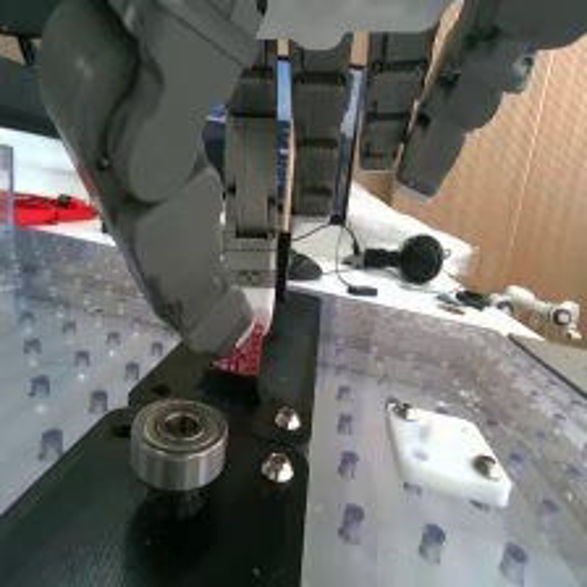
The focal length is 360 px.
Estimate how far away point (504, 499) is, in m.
0.124
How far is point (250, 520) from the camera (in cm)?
9.2
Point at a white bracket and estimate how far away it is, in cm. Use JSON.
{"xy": [449, 454], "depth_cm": 13.4}
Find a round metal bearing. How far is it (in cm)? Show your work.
Location: (179, 444)
Edges: (132, 446), (226, 446)
Size in the image = 226 − 132 = 94 px
Actual size ≈ 2.2 cm
Distance from the camera = focal length × actual size / size in the image = 360 × 2.2 / 94 = 8.4 cm
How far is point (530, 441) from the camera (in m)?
0.170
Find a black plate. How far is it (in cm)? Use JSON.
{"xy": [98, 504], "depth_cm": 8.8}
